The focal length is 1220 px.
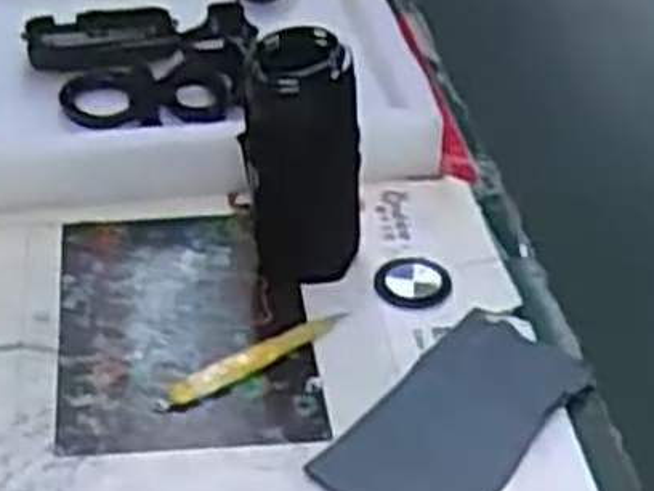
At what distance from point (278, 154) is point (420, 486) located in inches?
8.56

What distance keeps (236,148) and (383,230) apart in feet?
0.363

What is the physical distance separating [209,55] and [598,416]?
383 millimetres

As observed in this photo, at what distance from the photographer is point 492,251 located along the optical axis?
30.28 inches

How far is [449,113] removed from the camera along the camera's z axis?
0.887m

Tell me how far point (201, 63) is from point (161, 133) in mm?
92

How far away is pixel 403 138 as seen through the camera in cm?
84.1

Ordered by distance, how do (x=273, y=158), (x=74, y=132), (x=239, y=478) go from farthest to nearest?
(x=74, y=132) → (x=273, y=158) → (x=239, y=478)

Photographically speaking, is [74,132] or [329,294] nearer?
[329,294]

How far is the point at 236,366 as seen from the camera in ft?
2.229

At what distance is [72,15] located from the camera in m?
0.908

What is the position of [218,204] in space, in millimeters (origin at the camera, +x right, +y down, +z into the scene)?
(-71, -27, 803)

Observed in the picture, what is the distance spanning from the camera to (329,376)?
2.224ft

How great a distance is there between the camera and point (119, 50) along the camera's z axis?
91.1 centimetres

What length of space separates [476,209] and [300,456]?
0.843 feet

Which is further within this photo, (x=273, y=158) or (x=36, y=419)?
(x=273, y=158)

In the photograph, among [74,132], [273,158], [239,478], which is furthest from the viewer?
[74,132]

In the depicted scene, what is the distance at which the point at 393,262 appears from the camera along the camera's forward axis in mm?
763

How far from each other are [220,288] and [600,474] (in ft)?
0.806

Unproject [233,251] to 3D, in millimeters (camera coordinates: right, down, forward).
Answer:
(-59, 4, 770)

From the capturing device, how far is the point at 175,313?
72.2cm

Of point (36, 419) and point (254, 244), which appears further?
point (254, 244)

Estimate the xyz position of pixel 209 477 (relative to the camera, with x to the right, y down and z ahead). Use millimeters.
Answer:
(-60, 119, 624)
